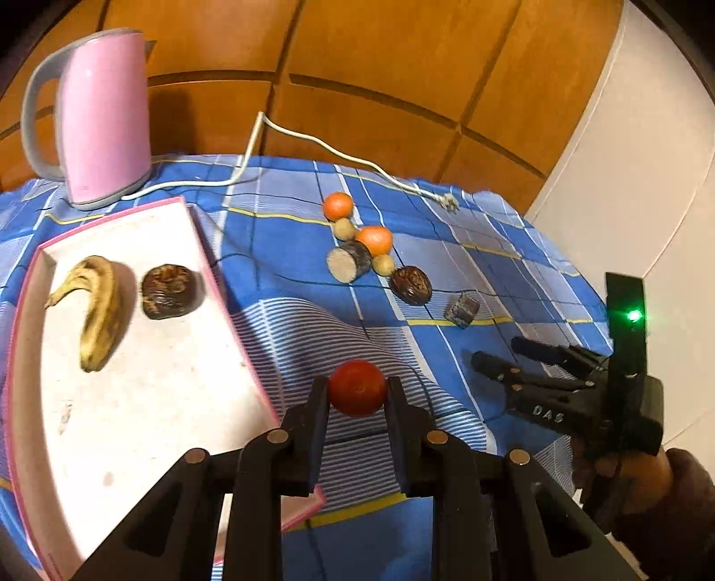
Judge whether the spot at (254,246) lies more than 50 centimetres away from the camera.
No.

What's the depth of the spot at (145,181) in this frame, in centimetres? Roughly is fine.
Roughly 27 centimetres.

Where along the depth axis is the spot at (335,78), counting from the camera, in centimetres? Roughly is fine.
Roughly 35 centimetres.

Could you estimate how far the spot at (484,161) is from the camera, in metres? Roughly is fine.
Roughly 0.55 metres.

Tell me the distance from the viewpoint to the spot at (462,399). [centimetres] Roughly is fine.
Roughly 21 centimetres.

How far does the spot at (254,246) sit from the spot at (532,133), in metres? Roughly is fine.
Roughly 0.73 metres.

